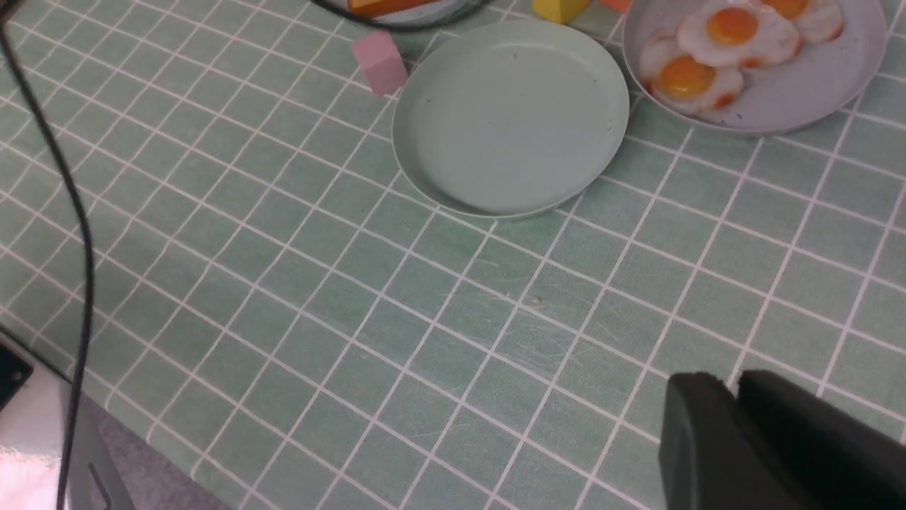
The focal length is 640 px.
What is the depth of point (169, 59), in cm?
68.6
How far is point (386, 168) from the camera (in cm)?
55.5
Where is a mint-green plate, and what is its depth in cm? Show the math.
Position in the image: (511, 117)
Edges: (393, 119), (627, 119)
Size in the image = 627 - 393 = 234 px
True size: about 19.6 cm
Depth = focal length * true size / size in the image = 640 * 19.6 / 234 = 53.6 cm
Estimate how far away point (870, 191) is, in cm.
44.8
